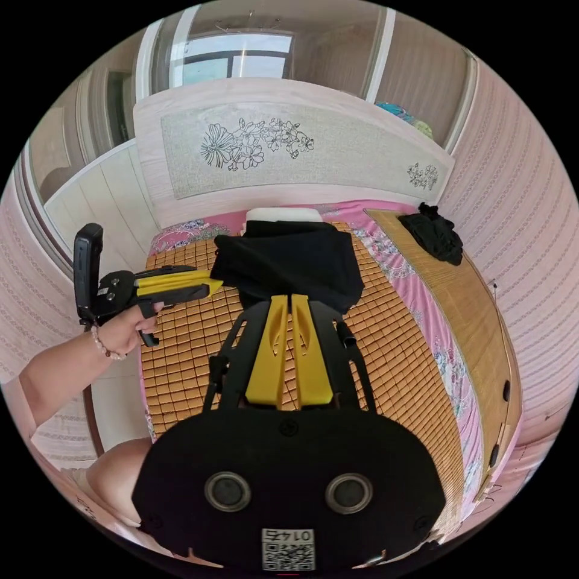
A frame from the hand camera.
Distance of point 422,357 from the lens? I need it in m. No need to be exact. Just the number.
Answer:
0.43
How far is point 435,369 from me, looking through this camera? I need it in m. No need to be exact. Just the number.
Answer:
0.41
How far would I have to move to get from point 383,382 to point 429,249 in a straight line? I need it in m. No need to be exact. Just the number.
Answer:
0.80
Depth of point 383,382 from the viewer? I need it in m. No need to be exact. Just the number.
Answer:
0.38
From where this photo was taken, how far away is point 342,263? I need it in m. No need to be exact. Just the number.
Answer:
0.42
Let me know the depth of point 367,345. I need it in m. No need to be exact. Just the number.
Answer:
0.43
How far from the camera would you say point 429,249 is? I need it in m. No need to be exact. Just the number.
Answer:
0.74
